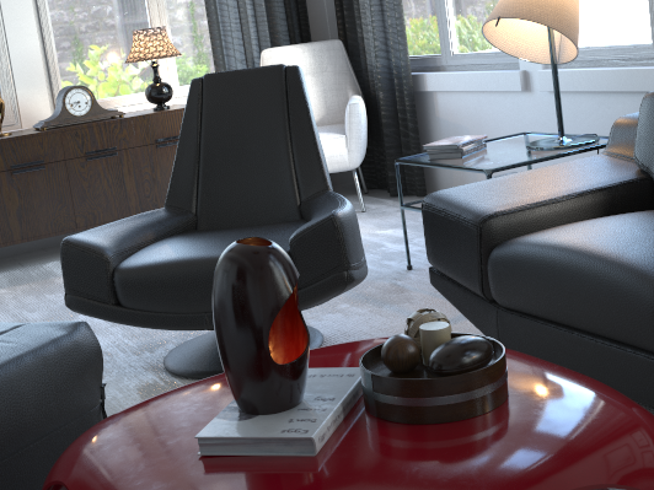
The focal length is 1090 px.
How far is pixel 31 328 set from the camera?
7.84ft

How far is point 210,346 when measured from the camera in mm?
3176

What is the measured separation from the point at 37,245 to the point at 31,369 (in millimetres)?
3328

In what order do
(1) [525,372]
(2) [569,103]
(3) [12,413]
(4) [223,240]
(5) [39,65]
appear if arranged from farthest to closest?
(5) [39,65]
(2) [569,103]
(4) [223,240]
(3) [12,413]
(1) [525,372]

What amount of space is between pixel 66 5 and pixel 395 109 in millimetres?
1722

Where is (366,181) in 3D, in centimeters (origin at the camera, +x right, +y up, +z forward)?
(21, 34, 581)

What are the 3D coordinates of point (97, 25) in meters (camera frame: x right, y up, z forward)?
(-1.16, 1.11, 5.44)

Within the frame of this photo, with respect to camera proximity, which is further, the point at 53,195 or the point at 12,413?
the point at 53,195

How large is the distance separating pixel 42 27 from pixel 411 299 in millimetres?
2707

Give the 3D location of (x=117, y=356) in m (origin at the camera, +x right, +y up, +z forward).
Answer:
(-0.65, -0.35, 3.40)

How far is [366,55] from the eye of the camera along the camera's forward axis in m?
5.58

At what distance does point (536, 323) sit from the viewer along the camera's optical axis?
2643mm

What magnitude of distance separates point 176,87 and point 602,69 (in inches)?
94.5

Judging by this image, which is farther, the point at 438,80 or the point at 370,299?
the point at 438,80

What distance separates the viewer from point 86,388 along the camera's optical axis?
7.76ft

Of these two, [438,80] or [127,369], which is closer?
[127,369]

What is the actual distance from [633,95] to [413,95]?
1.44 m

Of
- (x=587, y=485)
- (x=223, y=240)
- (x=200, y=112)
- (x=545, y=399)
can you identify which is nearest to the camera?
(x=587, y=485)

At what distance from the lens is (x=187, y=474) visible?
1.68 meters

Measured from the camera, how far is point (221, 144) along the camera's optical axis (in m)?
3.45

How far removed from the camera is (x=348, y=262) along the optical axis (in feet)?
9.33

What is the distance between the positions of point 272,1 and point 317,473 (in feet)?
14.3

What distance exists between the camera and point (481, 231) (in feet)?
9.06
